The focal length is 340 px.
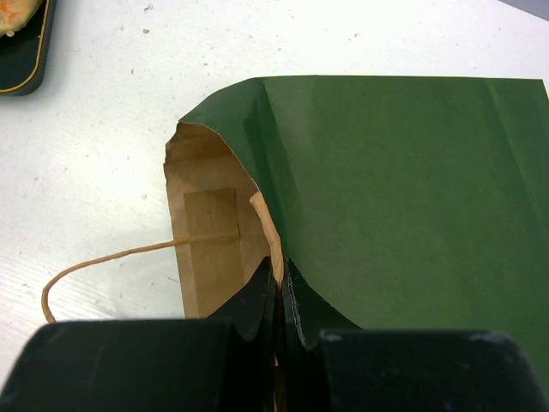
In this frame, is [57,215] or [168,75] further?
[168,75]

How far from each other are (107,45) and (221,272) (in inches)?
10.30

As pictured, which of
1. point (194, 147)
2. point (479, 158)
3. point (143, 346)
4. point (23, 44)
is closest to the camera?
point (143, 346)

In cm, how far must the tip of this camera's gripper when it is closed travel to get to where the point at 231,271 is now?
13.7

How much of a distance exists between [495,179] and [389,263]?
0.131m

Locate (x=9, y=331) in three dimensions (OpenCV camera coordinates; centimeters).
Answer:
(-23.5, 10.4, 28.9)

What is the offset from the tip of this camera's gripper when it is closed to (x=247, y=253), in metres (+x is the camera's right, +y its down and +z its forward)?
(-0.027, 0.017, 0.129)

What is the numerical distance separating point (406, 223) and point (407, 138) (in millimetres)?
71

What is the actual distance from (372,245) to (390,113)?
0.111 metres

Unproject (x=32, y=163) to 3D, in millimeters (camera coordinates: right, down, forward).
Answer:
(-235, -45, 314)

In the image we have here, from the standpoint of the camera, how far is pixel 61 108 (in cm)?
32.6

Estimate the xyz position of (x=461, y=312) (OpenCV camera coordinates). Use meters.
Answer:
(0.143, 0.080, 0.266)

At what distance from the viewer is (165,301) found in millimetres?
303

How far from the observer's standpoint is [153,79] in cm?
33.8

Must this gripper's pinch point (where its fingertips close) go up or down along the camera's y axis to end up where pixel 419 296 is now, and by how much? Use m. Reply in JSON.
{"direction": "down", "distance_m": 0.047}

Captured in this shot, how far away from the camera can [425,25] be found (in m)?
0.376

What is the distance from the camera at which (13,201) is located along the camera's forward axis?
1.008ft

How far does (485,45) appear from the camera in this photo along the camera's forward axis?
37.8 cm

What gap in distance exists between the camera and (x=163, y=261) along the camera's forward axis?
0.309m

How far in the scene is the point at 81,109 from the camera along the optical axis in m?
0.327

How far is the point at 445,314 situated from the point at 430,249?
0.170 ft

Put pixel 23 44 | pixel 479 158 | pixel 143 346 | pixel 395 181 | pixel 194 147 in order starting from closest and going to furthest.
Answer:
1. pixel 143 346
2. pixel 194 147
3. pixel 395 181
4. pixel 479 158
5. pixel 23 44

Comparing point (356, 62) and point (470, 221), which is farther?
point (356, 62)

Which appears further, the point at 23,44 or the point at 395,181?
the point at 23,44

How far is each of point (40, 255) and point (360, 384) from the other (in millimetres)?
353

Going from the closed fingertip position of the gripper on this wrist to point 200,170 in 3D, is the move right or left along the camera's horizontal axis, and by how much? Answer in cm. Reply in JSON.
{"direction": "left", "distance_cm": 6.2}

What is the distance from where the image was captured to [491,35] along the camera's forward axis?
0.381 metres
